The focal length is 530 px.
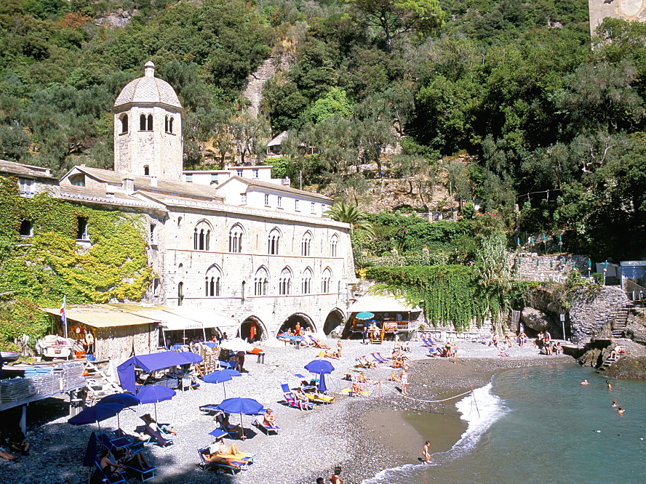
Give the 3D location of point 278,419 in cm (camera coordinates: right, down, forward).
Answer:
(-171, 690, 2064)

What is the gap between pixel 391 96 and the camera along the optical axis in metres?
62.6

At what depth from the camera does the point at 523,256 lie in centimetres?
4270

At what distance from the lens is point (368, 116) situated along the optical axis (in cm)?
6008

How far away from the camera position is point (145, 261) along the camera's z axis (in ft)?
92.9

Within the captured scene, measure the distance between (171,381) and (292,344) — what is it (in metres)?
12.6

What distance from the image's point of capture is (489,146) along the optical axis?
51.8 m

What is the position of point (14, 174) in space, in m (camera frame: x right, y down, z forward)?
(-13.58, -2.96, 23.37)

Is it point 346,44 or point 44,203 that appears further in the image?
point 346,44

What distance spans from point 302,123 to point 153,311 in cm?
4316

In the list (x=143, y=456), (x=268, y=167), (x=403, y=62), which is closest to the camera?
(x=143, y=456)

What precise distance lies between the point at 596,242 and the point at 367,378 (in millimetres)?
22616

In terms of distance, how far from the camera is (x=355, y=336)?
41.1 metres

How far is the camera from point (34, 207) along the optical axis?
24.0 metres

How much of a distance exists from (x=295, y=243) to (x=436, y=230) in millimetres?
15502

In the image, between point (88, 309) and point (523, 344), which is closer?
point (88, 309)

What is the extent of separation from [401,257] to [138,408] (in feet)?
93.2

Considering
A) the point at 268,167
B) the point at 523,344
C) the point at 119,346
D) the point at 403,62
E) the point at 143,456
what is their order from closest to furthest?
the point at 143,456
the point at 119,346
the point at 523,344
the point at 268,167
the point at 403,62

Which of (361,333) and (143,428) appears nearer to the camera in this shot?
(143,428)

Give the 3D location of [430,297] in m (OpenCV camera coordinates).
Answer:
(8.26, 4.28, 40.99)

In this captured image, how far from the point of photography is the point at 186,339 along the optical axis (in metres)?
28.9

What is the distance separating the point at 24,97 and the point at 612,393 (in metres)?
70.7

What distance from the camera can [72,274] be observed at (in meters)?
25.1
